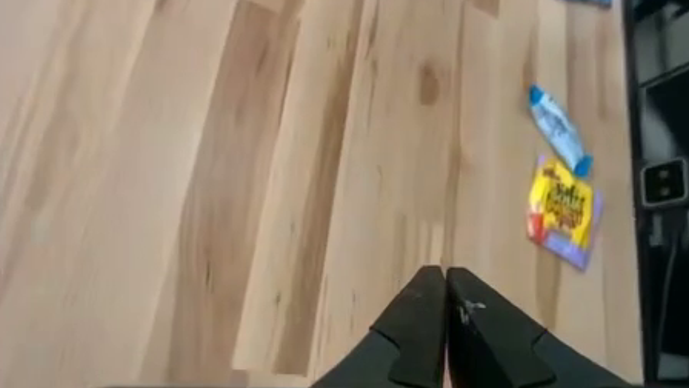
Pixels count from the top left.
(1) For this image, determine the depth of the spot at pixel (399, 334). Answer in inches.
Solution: 2.8
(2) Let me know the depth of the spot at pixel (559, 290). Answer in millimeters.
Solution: 395
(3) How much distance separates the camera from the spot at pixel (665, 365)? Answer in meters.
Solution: 0.425
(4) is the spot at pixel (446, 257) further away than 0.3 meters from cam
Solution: yep
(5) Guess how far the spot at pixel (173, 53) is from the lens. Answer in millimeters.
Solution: 311
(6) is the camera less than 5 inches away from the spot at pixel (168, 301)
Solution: nope
